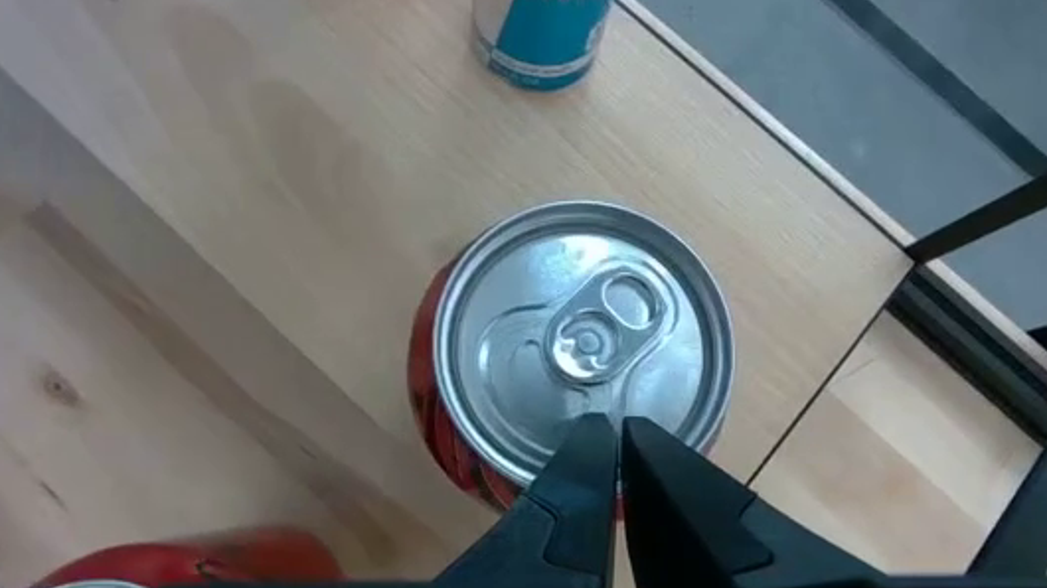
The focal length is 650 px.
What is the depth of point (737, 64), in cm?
135.6
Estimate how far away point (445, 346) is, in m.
0.117
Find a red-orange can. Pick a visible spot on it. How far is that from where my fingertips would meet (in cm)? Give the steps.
Where the fingertips would meet: at (631, 449), depth ≈ 10.9 cm
Red-orange can: at (575, 318), depth ≈ 12.1 cm
Forward = object depth - fingertip depth = 12.1 - 10.9 = 1.2 cm
Right of the fingertips ≈ -0.9 cm
Down from the fingertips ≈ -2.3 cm
Distance = √(forward² + right² + down²) = √(1.2² + (-0.9)² + (-2.3)²) = 2.7 cm
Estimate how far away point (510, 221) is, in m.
0.123
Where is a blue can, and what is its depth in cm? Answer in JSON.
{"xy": [540, 26], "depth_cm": 22.4}
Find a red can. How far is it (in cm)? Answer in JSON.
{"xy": [245, 565], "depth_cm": 17.1}
